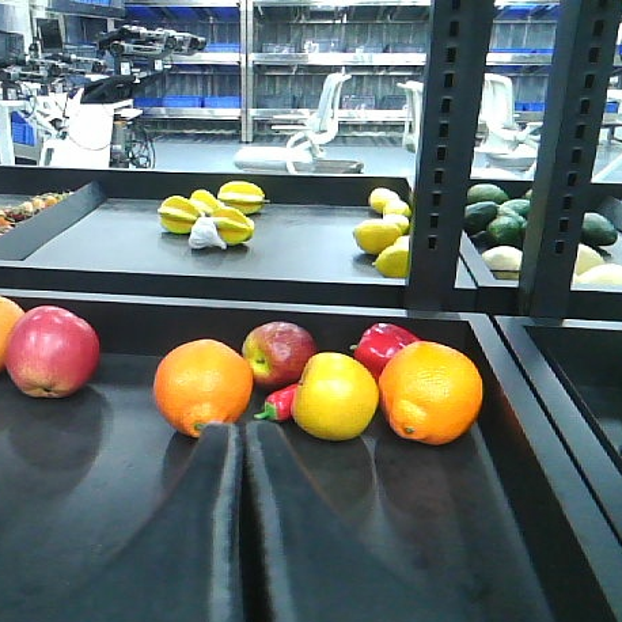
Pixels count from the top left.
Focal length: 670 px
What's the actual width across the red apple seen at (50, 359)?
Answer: Somewhere near 9.0 centimetres.
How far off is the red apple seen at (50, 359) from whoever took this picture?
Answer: It's 66.9 centimetres away.
